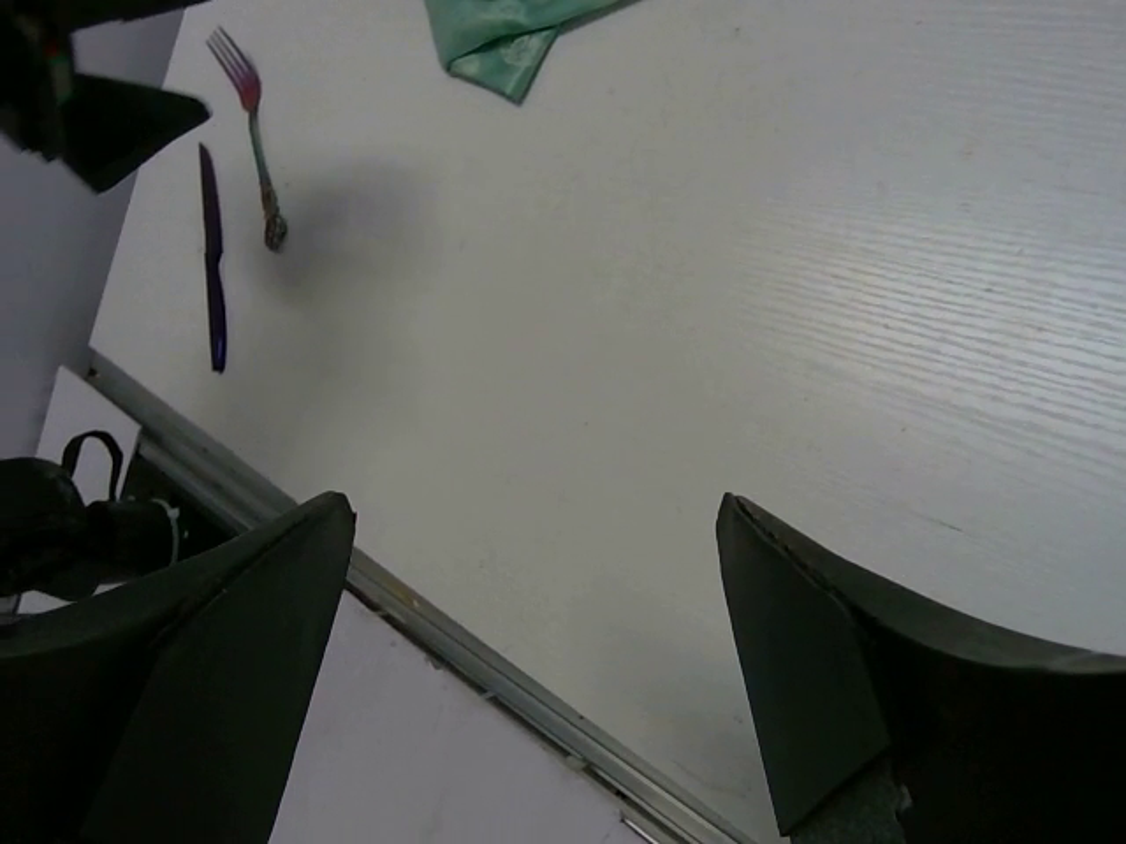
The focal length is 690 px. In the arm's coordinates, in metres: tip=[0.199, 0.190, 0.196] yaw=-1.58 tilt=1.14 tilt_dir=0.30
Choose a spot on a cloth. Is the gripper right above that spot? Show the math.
Cloth: at (495, 43)
Going straight down, the gripper lands at: (778, 529)
Offset right in the picture ≈ -0.154 m
Offset up in the picture ≈ 0.292 m
Picture right, in the arm's axes = (cos(yaw), sin(yaw)) = (cos(-1.58), sin(-1.58)) = (-0.009, -1.000)
Picture up, in the arm's axes = (-sin(yaw), cos(yaw)) = (1.000, -0.009)
Move = offset right × picture right + offset up × picture up = -0.154 × (-0.009, -1.000) + 0.292 × (1.000, -0.009) = (0.293, 0.151) m
Goal = tip + move = (0.199, 0.190) + (0.293, 0.151) = (0.492, 0.341) m
Length of the move = √(0.293² + 0.151²) = 0.330 m
Lined up (within 0.02 m)? 0.330 ≥ 0.02, so no
